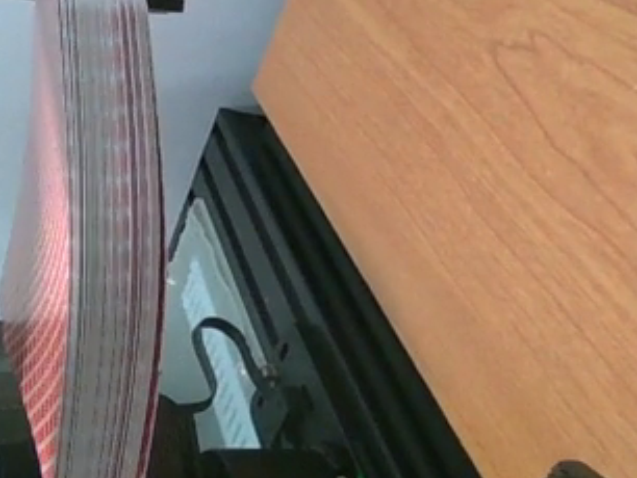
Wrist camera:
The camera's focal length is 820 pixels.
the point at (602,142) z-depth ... 265 mm
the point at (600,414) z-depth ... 254 mm
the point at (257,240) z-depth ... 489 mm
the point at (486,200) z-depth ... 310 mm
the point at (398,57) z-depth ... 373 mm
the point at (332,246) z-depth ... 422 mm
